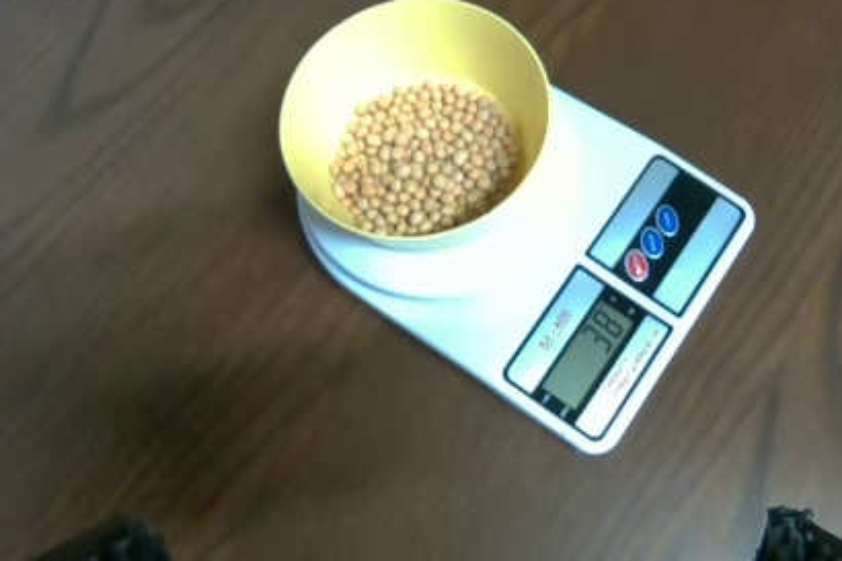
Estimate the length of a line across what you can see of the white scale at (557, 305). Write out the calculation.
True size ≈ 15.1 cm
Edge pixels: (437, 352), (598, 111)
Size in the image = sqrt((598 - 437)^2 + (352 - 111)^2) = 290 px
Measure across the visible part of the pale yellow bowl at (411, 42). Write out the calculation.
True size ≈ 11.8 cm
Edge pixels: (280, 123), (549, 123)
Size in the image = 549 - 280 = 269 px
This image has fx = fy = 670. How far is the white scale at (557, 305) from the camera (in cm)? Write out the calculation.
Distance = focal length * true size / size in the image = 670 * 15.1 / 290 = 34.9 cm
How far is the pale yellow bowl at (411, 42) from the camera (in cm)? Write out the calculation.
Distance = focal length * true size / size in the image = 670 * 11.8 / 269 = 29.4 cm
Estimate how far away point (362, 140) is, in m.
0.325
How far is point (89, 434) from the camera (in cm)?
34.0
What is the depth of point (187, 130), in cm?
39.2
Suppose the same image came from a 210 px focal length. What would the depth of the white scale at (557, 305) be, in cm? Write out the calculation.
Distance = focal length * true size / size in the image = 210 * 15.1 / 290 = 10.9 cm
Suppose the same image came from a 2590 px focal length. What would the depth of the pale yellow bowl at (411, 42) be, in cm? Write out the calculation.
Distance = focal length * true size / size in the image = 2590 * 11.8 / 269 = 113.6 cm
